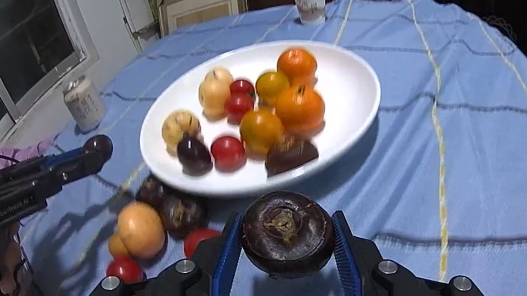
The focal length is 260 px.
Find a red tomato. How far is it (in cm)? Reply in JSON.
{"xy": [228, 153], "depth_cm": 21.5}
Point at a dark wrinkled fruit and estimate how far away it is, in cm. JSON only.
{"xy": [287, 237], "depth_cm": 10.6}
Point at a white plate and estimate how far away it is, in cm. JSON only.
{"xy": [348, 85], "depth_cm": 27.6}
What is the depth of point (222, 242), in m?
0.10
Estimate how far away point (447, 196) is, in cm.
17.2
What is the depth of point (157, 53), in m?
0.56
